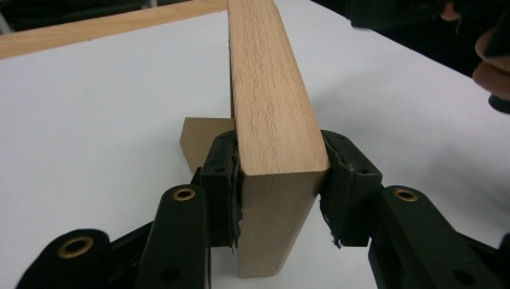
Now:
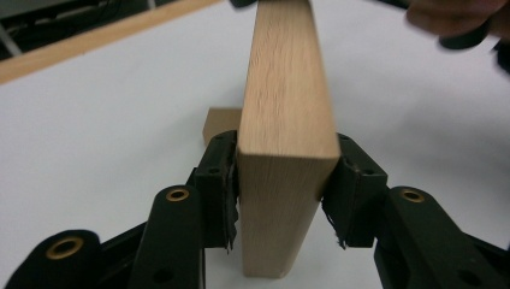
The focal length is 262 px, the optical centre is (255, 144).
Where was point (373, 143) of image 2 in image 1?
hidden
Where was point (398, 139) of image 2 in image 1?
[389, 159]
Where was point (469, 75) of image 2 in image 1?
[454, 108]
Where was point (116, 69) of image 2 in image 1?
[123, 59]
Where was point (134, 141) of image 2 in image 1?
[138, 133]
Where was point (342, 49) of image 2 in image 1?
[342, 69]
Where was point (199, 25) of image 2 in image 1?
[207, 27]
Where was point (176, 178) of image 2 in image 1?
[178, 174]
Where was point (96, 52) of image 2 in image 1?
[104, 40]
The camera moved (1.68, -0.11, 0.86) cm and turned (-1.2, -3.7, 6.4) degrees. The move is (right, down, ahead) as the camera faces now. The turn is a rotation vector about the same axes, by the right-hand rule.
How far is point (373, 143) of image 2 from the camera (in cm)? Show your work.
Same point in image 1: hidden, so can't triangulate
Estimated depth: about 23.2 cm
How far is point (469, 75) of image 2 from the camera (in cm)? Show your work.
Same point in image 1: (454, 108)
Lens distortion: small
Corrected for the turn = (454, 108) rotated by (1.2, 3.7, -6.4) degrees = (477, 76)
Shift in x = 477 - 469 = 8 px, too small to triangulate
Estimated depth: about 30.3 cm
